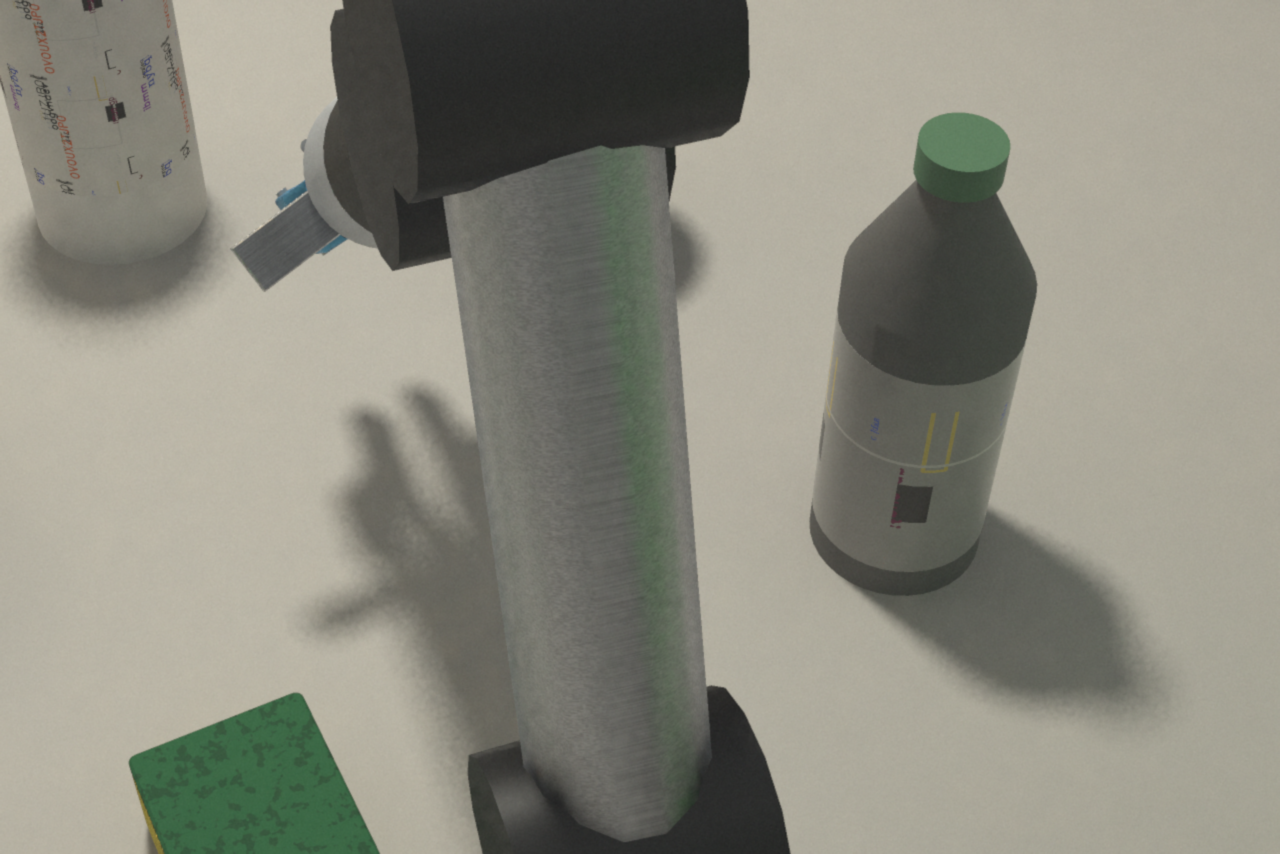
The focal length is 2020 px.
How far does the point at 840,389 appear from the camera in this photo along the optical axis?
2.378 ft

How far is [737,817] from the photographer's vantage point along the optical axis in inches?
21.21

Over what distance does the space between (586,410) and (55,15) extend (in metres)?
0.428

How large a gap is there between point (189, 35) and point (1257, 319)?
0.530 m

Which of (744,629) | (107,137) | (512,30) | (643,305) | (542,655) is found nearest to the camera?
(512,30)

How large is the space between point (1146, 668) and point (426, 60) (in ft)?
1.501

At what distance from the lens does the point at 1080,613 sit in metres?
0.777

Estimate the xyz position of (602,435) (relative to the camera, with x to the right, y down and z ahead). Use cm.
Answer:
(-0.9, 0.2, 46.7)

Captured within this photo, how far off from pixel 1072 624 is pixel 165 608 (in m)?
0.346

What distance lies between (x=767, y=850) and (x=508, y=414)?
152 millimetres

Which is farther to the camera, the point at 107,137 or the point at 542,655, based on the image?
the point at 107,137

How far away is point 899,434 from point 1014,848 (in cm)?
15.0

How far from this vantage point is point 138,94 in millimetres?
837

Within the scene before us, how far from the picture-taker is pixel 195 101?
3.190 feet

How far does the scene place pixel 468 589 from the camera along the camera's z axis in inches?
30.63

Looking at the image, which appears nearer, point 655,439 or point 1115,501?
point 655,439

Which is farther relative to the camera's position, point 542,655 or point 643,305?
point 542,655

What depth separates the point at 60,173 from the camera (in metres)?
0.858

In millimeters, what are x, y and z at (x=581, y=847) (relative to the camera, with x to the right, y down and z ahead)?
(-15, 110, 529)

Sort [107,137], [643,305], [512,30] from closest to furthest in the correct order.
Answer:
[512,30] < [643,305] < [107,137]

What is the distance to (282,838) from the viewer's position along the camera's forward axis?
658 mm

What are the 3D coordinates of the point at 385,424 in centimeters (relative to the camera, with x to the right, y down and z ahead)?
(-10.5, -0.1, 83.4)

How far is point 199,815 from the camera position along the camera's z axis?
2.174ft
